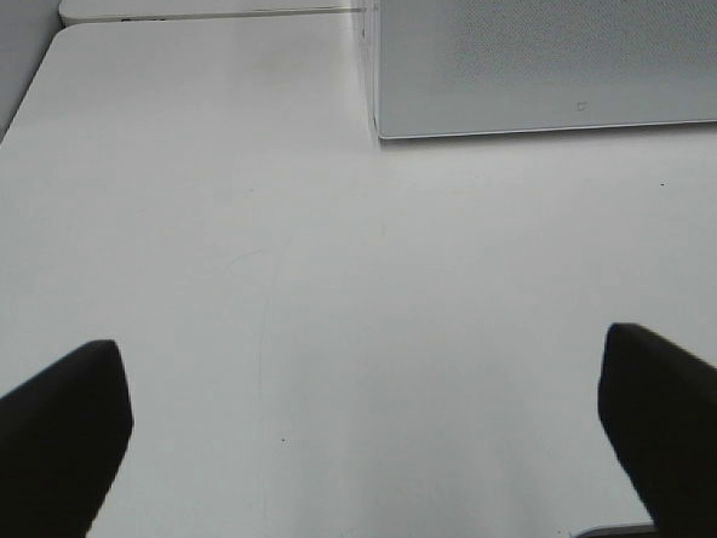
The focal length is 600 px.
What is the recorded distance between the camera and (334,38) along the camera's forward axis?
65.3cm

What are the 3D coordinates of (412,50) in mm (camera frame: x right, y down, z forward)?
(41, -168, 452)

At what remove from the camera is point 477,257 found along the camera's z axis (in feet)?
1.524

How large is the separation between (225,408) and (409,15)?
0.302 m

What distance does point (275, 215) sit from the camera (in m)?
0.498

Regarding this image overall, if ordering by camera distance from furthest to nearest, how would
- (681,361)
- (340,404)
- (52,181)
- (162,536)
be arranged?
(52,181) → (340,404) → (162,536) → (681,361)

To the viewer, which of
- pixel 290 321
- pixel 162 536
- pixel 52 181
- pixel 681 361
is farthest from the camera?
pixel 52 181

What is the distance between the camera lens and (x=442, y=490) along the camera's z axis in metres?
0.362

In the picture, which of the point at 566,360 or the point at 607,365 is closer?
the point at 607,365

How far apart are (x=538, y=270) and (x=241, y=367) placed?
0.230 metres

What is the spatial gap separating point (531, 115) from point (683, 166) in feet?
0.456

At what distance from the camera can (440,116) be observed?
1.678 feet

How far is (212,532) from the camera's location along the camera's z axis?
0.353 meters

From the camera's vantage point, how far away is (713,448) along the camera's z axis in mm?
88

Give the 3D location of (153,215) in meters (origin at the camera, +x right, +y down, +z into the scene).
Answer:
(-0.171, -0.045, 0.502)

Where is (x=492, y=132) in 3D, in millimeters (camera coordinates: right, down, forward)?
(120, -123, 532)

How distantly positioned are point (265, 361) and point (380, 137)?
0.245 m

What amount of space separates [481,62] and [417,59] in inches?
2.07

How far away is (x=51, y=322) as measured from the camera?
1.446 ft

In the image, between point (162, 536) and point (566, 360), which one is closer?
point (162, 536)

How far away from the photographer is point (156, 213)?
503mm
